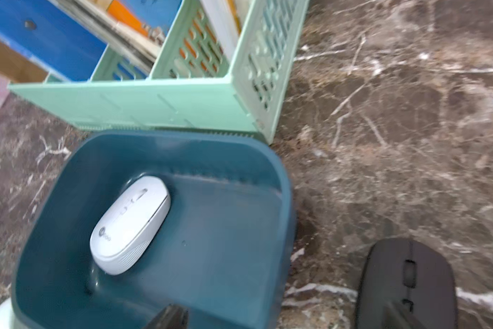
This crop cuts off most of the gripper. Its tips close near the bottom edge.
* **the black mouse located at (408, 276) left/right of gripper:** Right
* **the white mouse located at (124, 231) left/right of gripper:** Left
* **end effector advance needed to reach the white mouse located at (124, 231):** 13 cm
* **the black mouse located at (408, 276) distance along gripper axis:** 5 cm
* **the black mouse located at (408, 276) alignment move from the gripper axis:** Right by 8 cm / down by 3 cm
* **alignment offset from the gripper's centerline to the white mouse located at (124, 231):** Left by 15 cm / down by 6 cm
